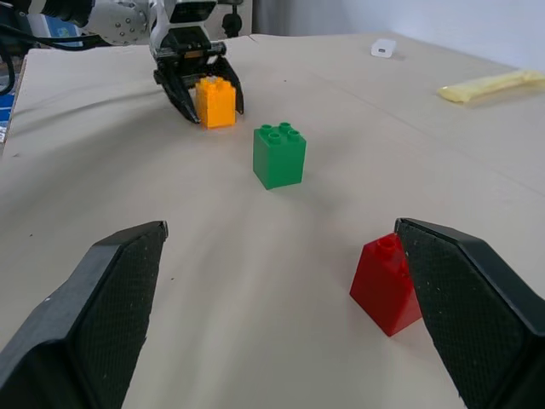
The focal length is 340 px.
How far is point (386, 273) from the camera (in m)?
0.154
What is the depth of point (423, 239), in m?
0.089
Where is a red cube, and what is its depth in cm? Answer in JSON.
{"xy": [387, 282], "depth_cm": 15.5}
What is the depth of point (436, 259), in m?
0.082
